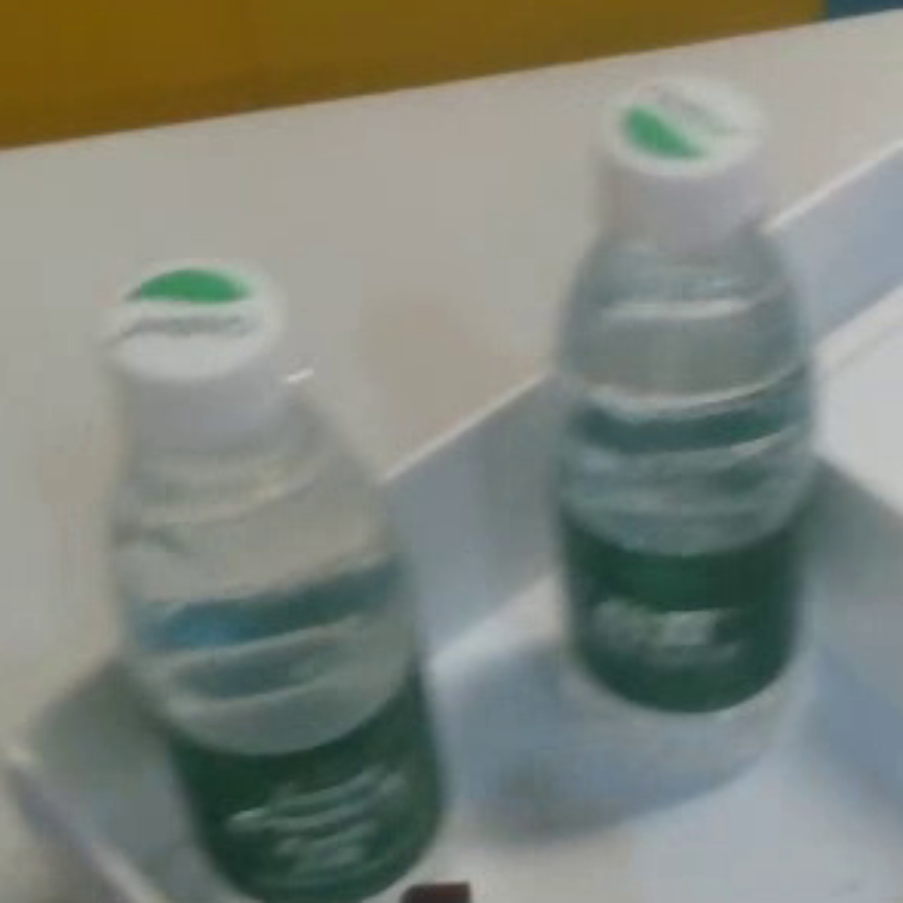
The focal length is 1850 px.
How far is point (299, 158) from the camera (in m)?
0.65
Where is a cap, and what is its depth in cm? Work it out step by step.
Pixel: (680, 139)
Edge pixels: (681, 78), (681, 247)
Apparent span = 247 - 78 = 169 px
True span: about 3.3 cm
Distance = focal length * true span / apparent span = 1850 * 3.3 / 169 = 36.1 cm
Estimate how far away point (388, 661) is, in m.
0.38
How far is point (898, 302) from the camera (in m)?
0.49
